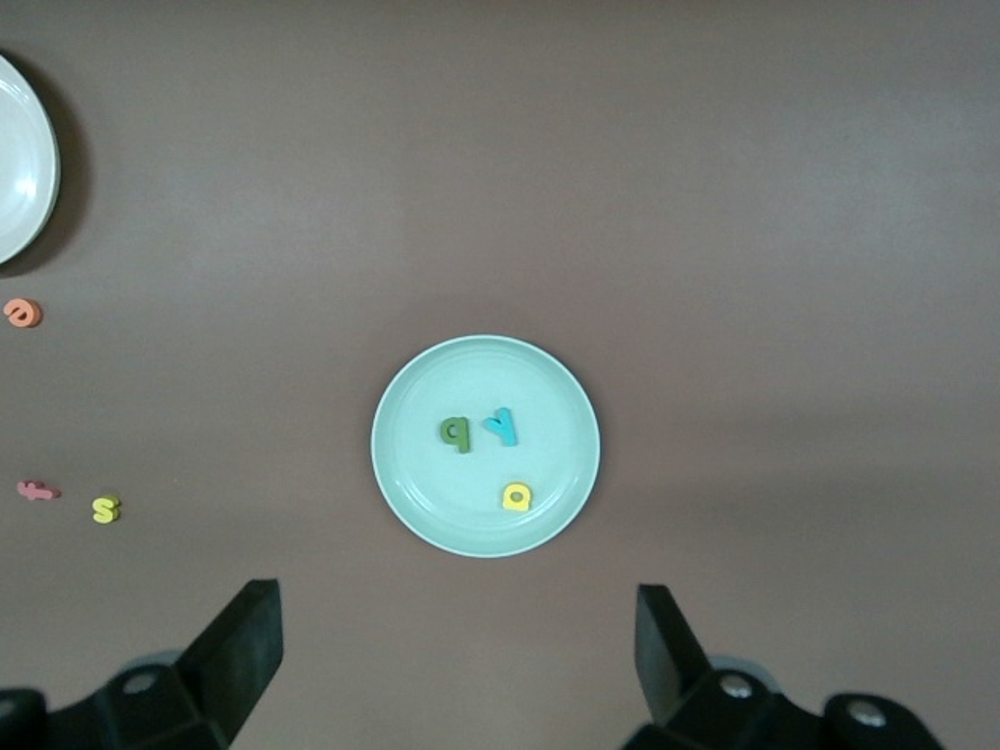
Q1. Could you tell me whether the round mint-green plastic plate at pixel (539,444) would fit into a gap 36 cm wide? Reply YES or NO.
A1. YES.

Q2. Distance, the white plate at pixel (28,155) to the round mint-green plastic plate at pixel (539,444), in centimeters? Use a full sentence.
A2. The real-world distance between the white plate at pixel (28,155) and the round mint-green plastic plate at pixel (539,444) is approximately 50.9 cm.

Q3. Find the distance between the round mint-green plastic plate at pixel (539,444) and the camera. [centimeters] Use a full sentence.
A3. Along the camera's viewing axis, the round mint-green plastic plate at pixel (539,444) is 54.4 cm out.

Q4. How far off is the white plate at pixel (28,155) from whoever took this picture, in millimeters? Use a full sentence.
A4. In camera coordinates, the white plate at pixel (28,155) has a depth of 517 mm.

